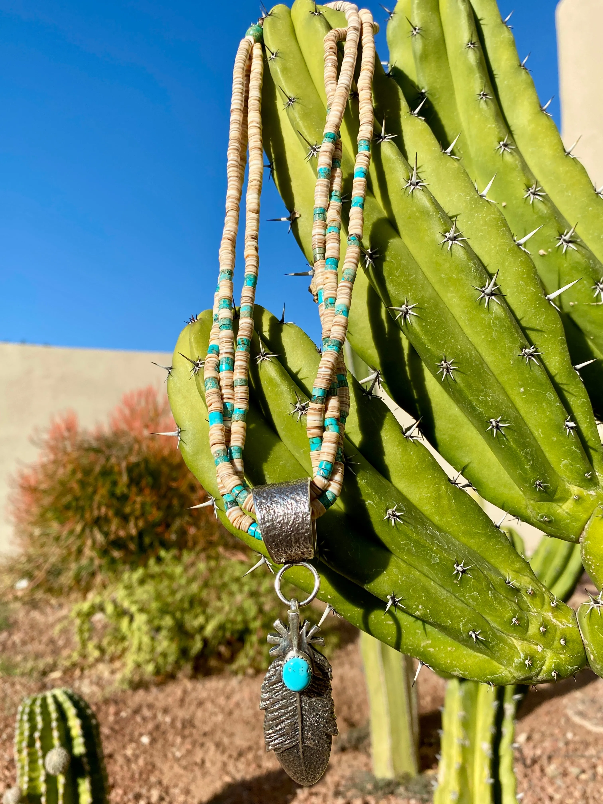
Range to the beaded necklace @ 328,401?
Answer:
32.2cm.
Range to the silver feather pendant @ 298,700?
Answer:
30.9cm.
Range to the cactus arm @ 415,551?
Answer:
32.7cm.
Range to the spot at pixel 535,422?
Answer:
35.5cm.
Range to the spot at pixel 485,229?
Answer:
36.8cm.
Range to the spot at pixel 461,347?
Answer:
35.2cm.
